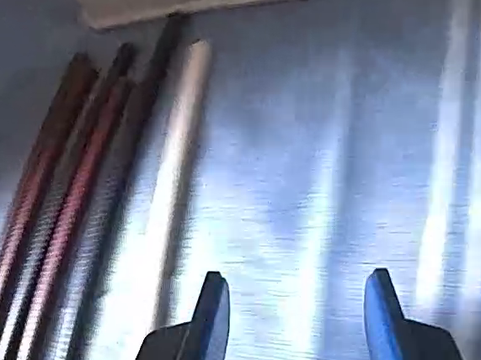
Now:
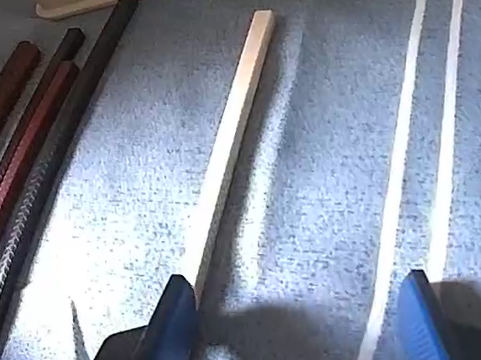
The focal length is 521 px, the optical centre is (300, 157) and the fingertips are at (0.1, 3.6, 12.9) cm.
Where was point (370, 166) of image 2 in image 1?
[415, 191]
